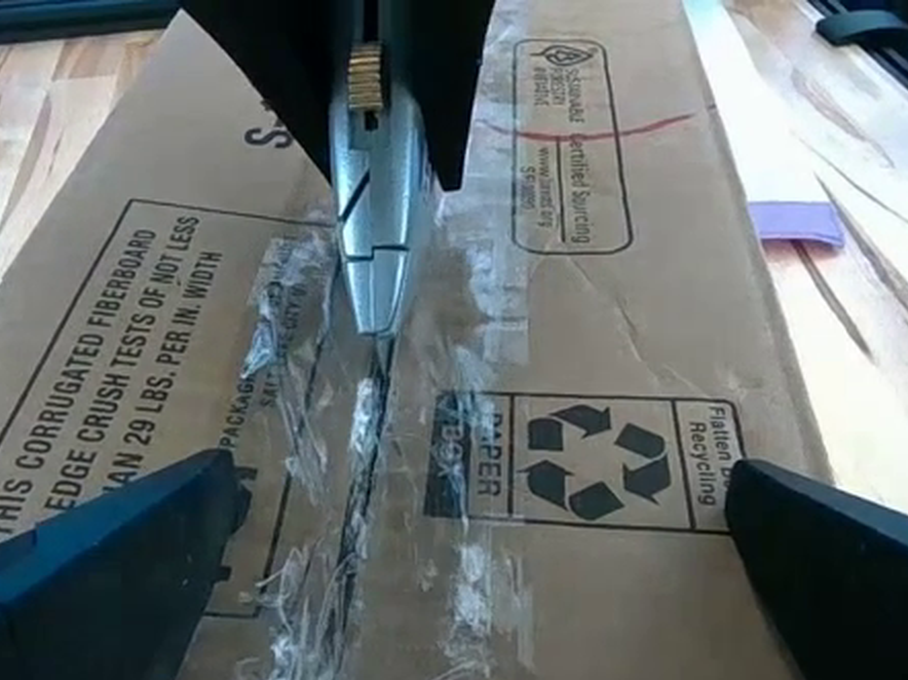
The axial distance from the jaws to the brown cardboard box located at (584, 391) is 0.9in.
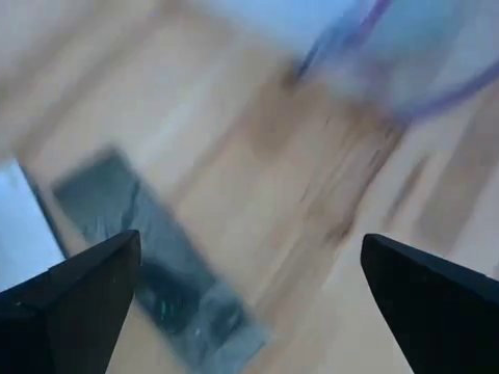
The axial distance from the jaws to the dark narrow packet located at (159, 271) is 5.3in.
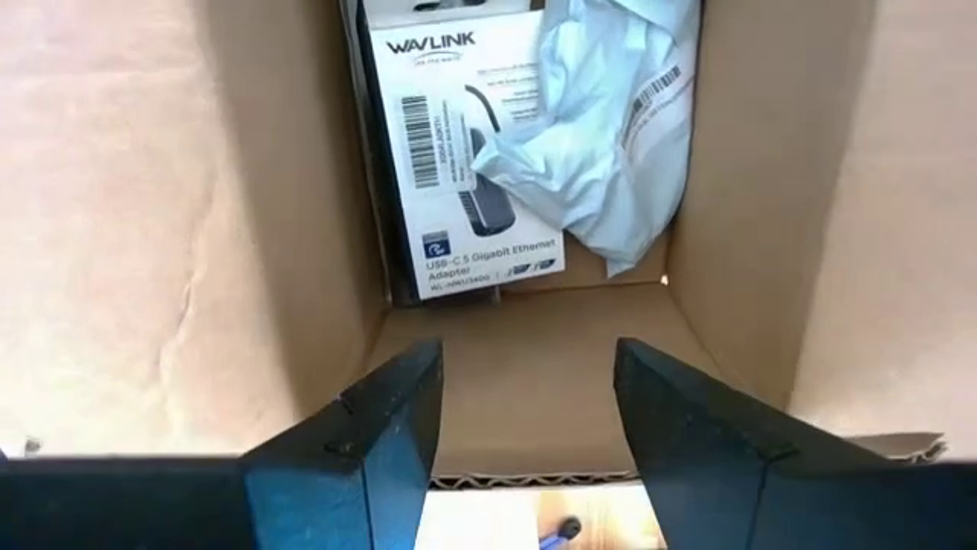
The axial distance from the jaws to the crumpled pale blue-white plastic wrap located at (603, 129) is 6.2in.
